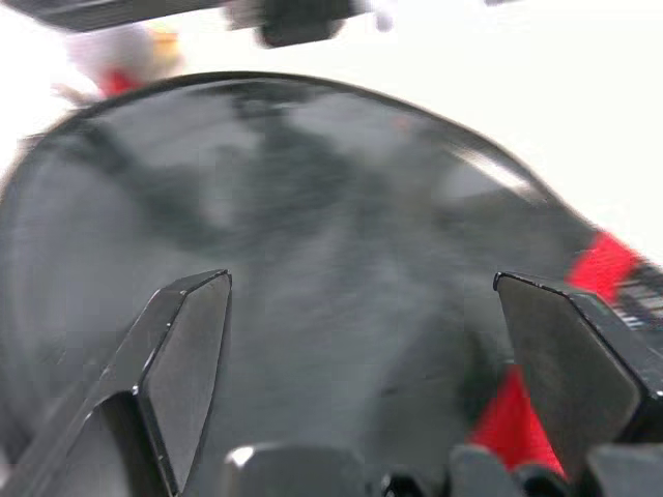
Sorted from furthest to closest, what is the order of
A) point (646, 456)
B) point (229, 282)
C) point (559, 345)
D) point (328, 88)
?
point (328, 88), point (229, 282), point (559, 345), point (646, 456)

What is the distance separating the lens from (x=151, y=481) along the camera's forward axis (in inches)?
2.52

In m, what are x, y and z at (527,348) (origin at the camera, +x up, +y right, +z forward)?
(-0.022, 0.043, 0.089)

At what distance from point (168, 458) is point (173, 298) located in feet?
0.087

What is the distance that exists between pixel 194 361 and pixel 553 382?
0.069 meters

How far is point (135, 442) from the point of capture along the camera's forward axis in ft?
0.199

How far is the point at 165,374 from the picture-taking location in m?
0.064

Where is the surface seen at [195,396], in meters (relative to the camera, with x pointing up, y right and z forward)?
(-0.027, -0.025, 0.076)

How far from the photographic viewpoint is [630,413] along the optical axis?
60 mm

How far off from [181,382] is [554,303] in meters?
0.072

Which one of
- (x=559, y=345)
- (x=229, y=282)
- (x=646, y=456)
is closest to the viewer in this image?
(x=646, y=456)

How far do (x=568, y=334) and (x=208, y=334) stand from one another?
71mm

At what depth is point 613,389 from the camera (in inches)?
2.50

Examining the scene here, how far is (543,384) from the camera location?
0.082 m

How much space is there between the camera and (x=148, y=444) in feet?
0.201

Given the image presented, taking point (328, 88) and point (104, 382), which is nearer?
point (104, 382)

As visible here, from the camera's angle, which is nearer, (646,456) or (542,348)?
(646,456)

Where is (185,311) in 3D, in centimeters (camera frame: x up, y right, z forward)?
(-1.1, -2.6, 7.4)

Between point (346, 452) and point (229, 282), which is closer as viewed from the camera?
point (346, 452)

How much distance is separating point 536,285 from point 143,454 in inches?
3.18

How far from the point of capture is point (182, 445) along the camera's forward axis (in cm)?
6.9

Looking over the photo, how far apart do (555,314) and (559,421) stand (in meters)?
0.020

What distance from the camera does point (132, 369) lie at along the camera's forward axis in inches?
2.37
